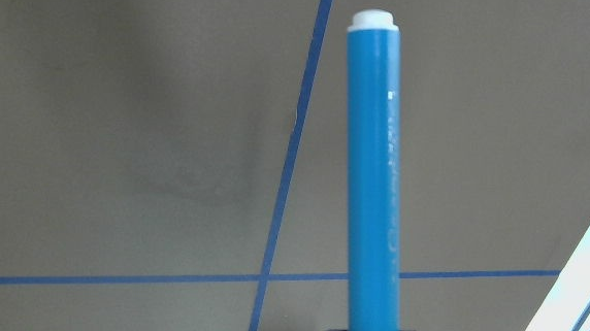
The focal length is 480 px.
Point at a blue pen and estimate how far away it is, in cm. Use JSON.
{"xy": [372, 33], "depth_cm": 14.0}
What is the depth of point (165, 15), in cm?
36.3
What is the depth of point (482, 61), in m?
0.44
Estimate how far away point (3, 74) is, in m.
0.36
